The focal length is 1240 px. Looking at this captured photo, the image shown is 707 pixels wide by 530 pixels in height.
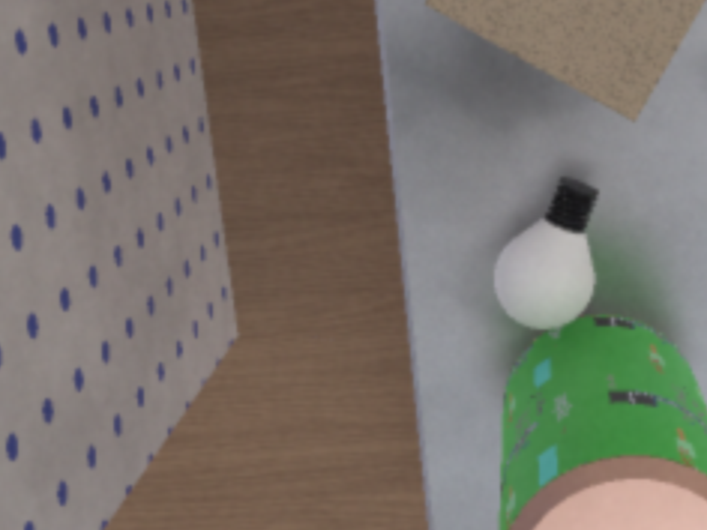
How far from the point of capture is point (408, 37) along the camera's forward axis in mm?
389

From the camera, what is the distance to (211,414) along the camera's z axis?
3.663 ft

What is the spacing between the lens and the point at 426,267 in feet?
1.34

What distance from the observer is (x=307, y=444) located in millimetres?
1113

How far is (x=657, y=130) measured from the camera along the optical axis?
15.20 inches

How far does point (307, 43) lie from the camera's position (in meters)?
1.02
